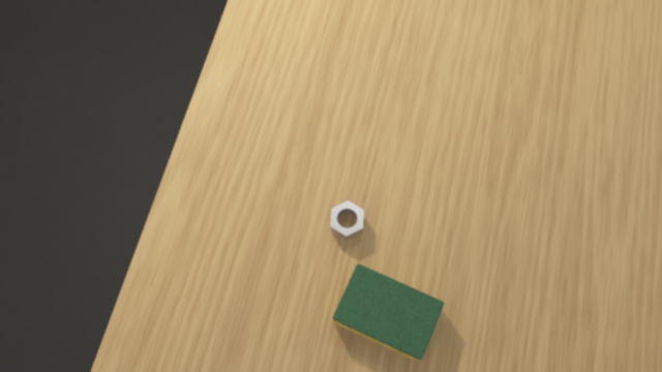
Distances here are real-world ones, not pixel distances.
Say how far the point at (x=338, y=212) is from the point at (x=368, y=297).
4.3 inches

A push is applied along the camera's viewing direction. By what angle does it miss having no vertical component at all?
69 deg

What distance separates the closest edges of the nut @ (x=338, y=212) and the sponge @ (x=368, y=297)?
1.5 inches

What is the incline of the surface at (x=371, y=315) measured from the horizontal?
0 deg

